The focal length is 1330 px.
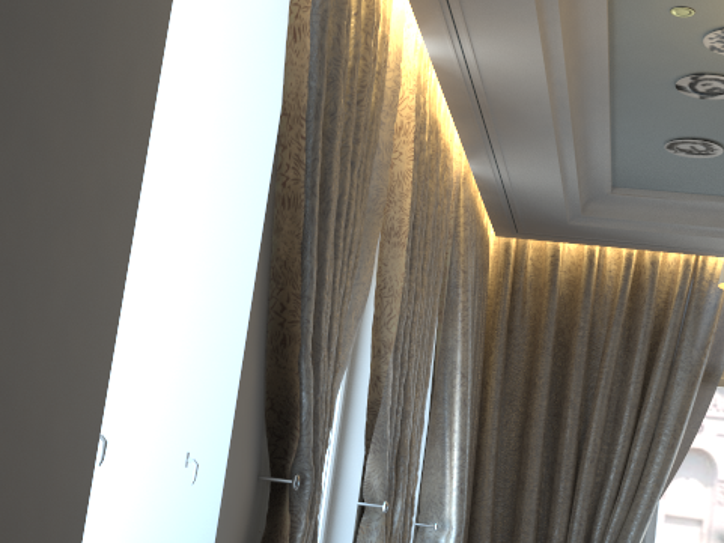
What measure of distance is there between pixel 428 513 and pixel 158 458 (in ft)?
17.4

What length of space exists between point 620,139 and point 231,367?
16.3 feet

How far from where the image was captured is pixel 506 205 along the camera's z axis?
35.9 ft

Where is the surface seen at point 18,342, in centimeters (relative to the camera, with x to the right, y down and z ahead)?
(-91, 19, 359)

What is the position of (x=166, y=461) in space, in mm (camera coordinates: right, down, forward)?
(-812, 788, 5538)

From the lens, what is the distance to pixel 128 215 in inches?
167

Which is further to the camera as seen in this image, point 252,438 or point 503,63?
point 503,63

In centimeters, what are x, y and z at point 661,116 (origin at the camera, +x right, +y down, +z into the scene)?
(204, -106, 911)

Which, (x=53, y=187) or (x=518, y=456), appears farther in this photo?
(x=518, y=456)

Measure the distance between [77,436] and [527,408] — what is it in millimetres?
8015

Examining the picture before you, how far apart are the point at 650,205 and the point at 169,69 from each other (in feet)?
19.8

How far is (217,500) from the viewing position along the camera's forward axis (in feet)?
17.9

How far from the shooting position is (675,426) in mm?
11268

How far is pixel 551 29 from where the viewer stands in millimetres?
7395

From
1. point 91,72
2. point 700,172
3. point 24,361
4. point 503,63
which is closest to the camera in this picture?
point 24,361

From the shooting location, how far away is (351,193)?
646cm

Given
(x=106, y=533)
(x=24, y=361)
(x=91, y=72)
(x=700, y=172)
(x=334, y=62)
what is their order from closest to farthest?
(x=24, y=361) < (x=91, y=72) < (x=106, y=533) < (x=334, y=62) < (x=700, y=172)

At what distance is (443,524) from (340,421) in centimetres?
263

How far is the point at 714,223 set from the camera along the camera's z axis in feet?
35.8

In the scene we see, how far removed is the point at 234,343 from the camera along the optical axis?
5.60 m

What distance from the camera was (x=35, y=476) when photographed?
3.75 metres

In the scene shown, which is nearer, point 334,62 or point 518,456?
point 334,62

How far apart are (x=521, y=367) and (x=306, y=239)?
254 inches
